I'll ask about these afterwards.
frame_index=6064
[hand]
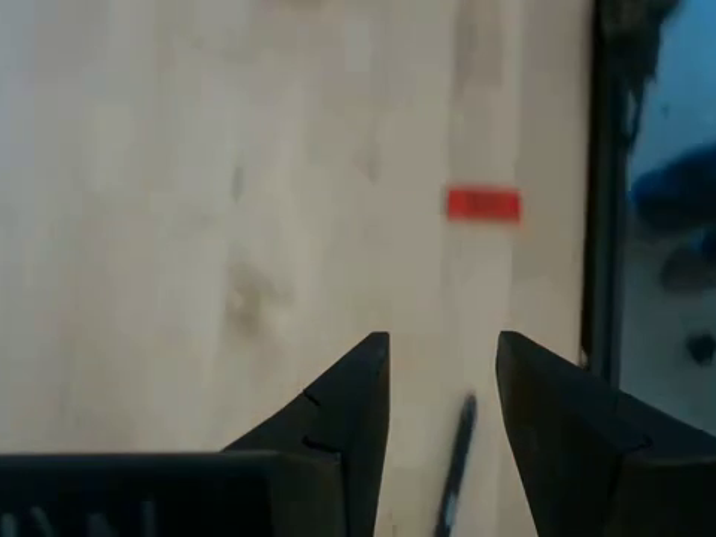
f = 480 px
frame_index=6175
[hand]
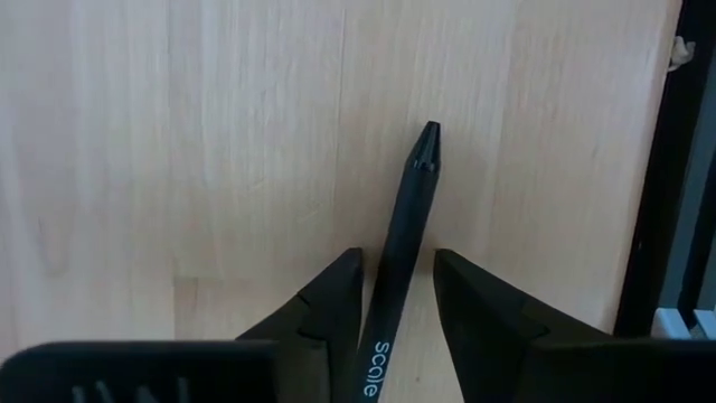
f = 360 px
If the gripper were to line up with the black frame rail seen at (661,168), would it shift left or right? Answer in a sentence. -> Horizontally, the black frame rail seen at (661,168) is offset from the gripper to the right.
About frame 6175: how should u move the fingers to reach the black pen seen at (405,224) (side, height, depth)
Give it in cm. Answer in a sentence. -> The hand-frame displacement from the fingertips to the black pen seen at (405,224) is 0.2 cm right, 1.6 cm up and 0.4 cm back.
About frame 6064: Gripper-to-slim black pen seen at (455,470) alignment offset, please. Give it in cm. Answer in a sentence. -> To center the slim black pen seen at (455,470) on the tool axis, the gripper moves 2.7 cm right and 17.0 cm down.
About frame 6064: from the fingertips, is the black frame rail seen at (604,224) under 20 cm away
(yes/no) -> no
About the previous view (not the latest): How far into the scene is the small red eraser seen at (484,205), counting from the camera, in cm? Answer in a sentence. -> The depth of the small red eraser seen at (484,205) is 32.2 cm.
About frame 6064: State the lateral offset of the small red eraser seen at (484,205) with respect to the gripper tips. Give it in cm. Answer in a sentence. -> The horizontal offset in the image from the tool tip to the small red eraser seen at (484,205) is 4.7 cm right.
